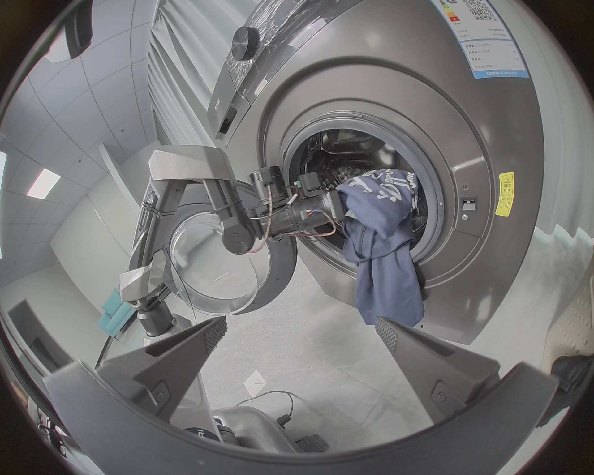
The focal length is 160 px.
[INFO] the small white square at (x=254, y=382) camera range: 20.2 inches.
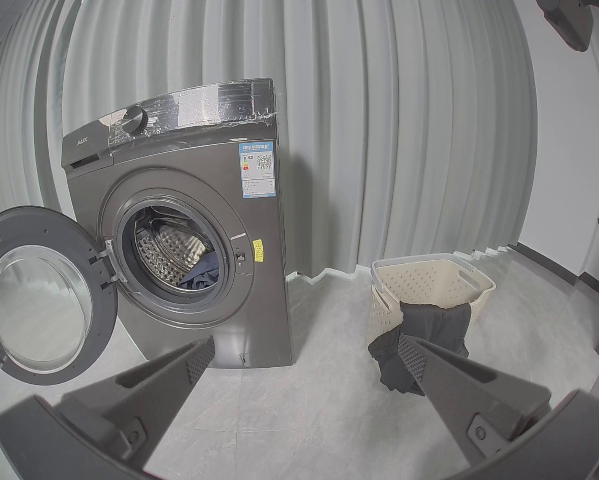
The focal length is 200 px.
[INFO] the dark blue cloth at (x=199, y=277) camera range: 23.5 inches.
